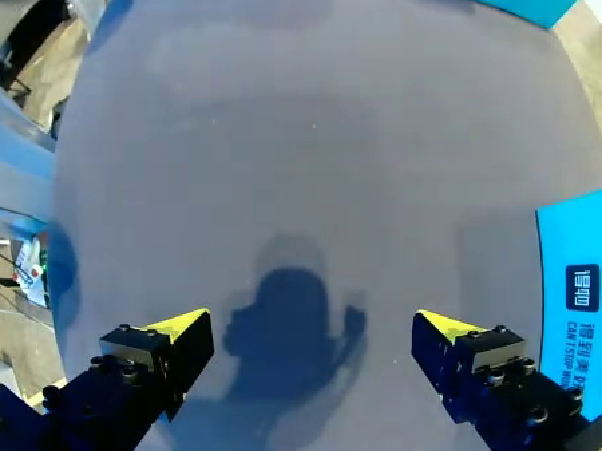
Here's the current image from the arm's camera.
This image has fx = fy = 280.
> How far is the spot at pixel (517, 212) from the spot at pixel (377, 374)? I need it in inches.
10 in.
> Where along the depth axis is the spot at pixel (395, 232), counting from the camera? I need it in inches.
11 in.
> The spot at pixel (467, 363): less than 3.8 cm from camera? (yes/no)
No.
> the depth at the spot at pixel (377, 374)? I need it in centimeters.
25 cm.
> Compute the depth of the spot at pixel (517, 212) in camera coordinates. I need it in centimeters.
27 cm.
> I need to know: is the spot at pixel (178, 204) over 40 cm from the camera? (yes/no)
No.
